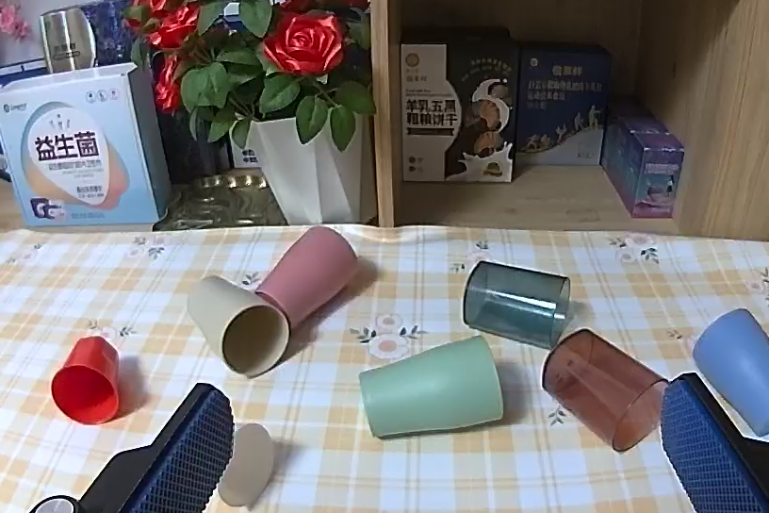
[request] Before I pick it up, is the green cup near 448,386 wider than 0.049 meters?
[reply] Yes
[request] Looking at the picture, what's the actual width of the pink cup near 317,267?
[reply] Approximately 0.065 meters
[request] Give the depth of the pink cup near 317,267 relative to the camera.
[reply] Approximately 0.571 meters
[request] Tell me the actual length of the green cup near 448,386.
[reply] Approximately 0.103 meters
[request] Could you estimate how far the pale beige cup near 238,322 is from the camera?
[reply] Approximately 0.521 meters
